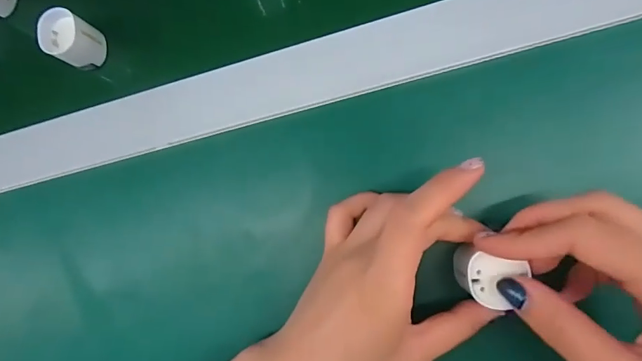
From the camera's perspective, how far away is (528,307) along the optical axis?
0.653 ft

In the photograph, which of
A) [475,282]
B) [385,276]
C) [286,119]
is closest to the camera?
[385,276]

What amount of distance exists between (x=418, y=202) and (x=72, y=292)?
24.7cm

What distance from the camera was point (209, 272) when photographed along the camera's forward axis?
271 millimetres

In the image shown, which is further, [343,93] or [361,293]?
[343,93]

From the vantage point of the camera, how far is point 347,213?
242mm

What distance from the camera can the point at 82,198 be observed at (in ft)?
0.903

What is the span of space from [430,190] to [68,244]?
244 mm

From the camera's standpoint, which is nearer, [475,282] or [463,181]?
[463,181]

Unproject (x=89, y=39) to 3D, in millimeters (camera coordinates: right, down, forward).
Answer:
(-157, -96, 271)

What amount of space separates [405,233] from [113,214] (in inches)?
7.81

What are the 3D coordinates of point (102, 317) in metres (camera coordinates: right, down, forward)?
(-0.156, 0.098, 0.285)

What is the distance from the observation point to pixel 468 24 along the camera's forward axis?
27.6cm

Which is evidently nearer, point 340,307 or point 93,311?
point 340,307

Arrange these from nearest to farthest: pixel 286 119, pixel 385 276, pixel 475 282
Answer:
pixel 385 276, pixel 475 282, pixel 286 119

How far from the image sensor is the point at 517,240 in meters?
0.201

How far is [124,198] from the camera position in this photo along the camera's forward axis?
0.907ft

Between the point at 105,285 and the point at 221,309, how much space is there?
8.8cm

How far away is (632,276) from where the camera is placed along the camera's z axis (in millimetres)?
174

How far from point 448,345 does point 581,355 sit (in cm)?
5.6

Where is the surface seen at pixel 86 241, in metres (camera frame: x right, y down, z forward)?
(-0.164, 0.043, 0.277)

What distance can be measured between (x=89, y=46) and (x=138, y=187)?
10.2 centimetres

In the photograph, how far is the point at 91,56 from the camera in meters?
0.280
